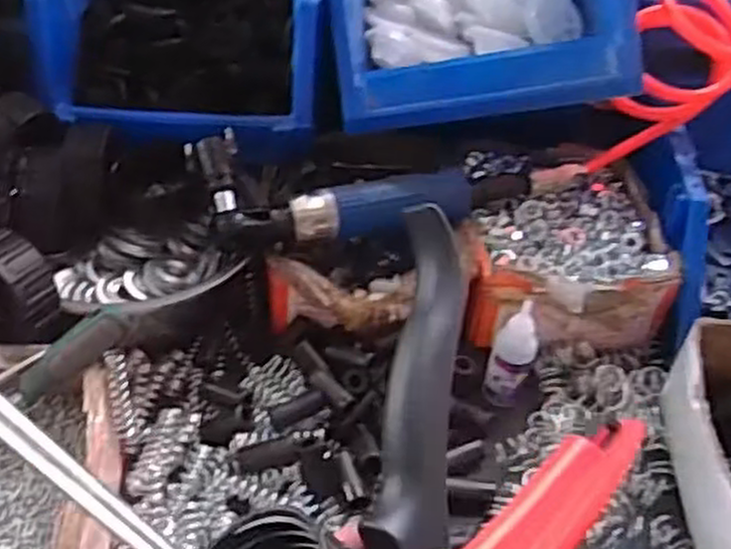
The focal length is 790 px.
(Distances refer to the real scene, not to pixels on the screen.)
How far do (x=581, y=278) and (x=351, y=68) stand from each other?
0.208 m

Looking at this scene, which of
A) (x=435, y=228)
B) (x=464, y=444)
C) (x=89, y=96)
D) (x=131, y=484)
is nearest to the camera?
(x=435, y=228)

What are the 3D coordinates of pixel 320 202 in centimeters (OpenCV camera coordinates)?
(-2.9, -4.7, 50.4)

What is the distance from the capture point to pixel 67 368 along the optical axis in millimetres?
422

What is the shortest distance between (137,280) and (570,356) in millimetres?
288

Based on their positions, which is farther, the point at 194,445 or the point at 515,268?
the point at 515,268

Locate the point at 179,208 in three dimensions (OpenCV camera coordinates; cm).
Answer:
(-13.4, -4.8, 55.4)

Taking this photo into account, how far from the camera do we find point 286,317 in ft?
1.716

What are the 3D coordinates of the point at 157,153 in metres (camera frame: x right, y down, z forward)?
(-0.148, -0.086, 0.544)

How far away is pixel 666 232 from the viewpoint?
54.8 cm

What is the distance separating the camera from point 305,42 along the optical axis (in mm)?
518

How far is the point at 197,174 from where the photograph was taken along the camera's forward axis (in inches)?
20.51

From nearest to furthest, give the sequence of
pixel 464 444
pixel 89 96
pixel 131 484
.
1. pixel 131 484
2. pixel 464 444
3. pixel 89 96

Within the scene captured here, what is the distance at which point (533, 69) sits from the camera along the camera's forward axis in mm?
518

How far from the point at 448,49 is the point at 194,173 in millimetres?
219

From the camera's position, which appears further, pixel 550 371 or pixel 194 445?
pixel 550 371

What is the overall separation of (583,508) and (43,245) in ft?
1.163

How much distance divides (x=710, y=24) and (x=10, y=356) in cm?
50.9

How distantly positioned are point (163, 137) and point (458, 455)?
29.1 centimetres

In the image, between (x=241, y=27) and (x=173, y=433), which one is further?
(x=241, y=27)

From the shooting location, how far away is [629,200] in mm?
587

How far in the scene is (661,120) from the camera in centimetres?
57.8

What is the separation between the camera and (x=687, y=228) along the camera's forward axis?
0.530 metres
